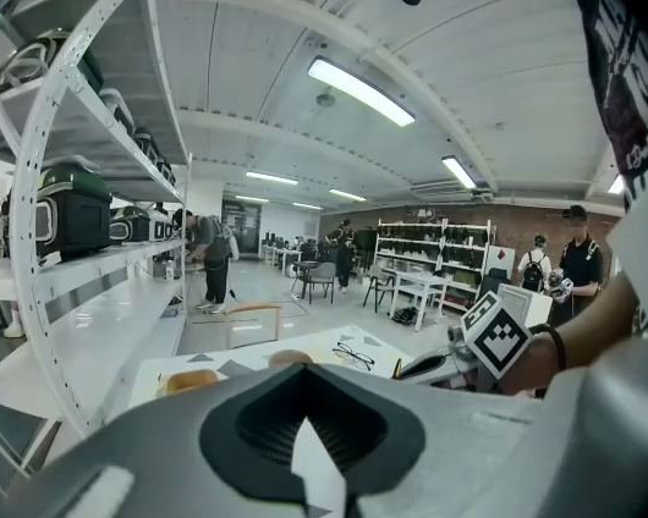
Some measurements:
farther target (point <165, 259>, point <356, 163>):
point <356, 163>
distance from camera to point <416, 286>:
9.7 feet
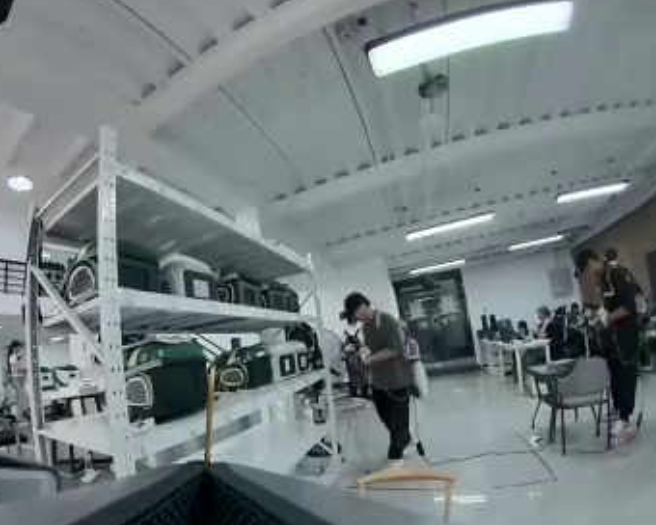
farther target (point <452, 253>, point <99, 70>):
point <452, 253>
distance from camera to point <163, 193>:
3.0 feet
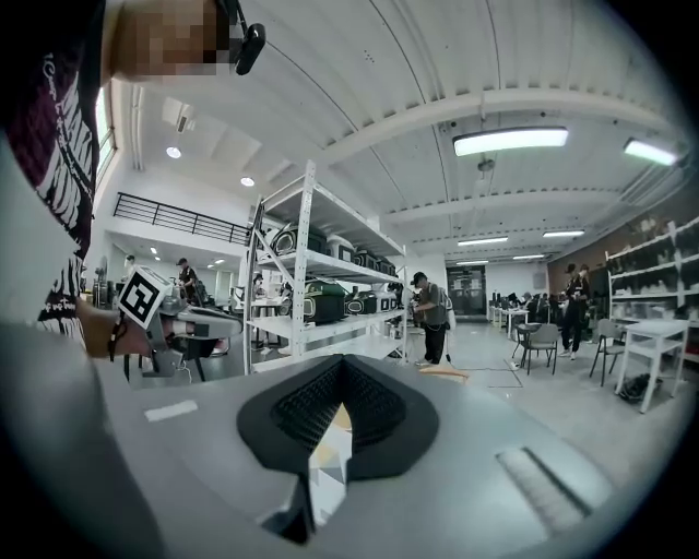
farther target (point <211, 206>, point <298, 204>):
point <211, 206>
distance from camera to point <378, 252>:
7.6 feet
